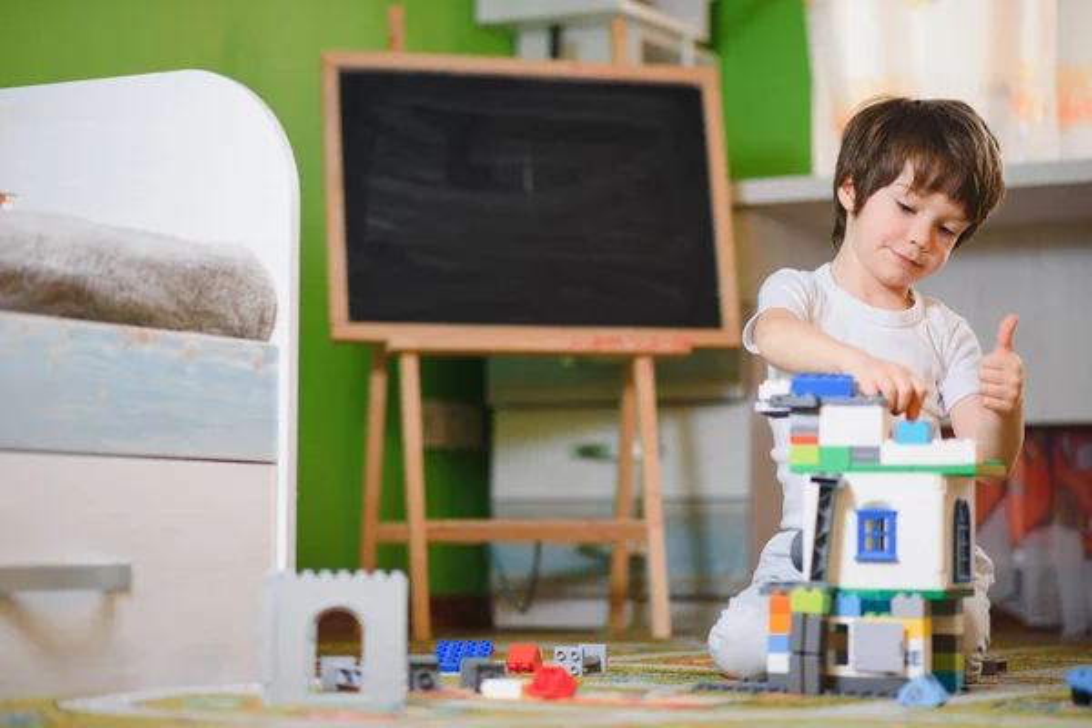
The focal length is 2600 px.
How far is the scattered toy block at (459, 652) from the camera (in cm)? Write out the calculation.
Endpoints: (434, 655), (492, 655)
Actual size ≈ 5.7 cm
Apparent size = 492 − 434 = 58 px
Depth = focal length × actual size / apparent size = 2600 × 5.7 / 58 = 255.5 cm
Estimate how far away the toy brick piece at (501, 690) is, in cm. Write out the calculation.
Endpoints: (479, 687), (523, 689)
Actual size ≈ 3.8 cm
Apparent size = √((523 − 479)² + (689 − 687)²) = 44 px
Depth = focal length × actual size / apparent size = 2600 × 3.8 / 44 = 224.5 cm
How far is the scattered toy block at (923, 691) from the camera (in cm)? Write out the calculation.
Endpoints: (897, 695), (950, 695)
Actual size ≈ 4.5 cm
Apparent size = 950 − 897 = 53 px
Depth = focal length × actual size / apparent size = 2600 × 4.5 / 53 = 220.8 cm
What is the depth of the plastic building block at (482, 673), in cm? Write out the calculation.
Endpoints: (459, 674), (506, 674)
Actual size ≈ 4.2 cm
Apparent size = 506 − 459 = 47 px
Depth = focal length × actual size / apparent size = 2600 × 4.2 / 47 = 232.3 cm
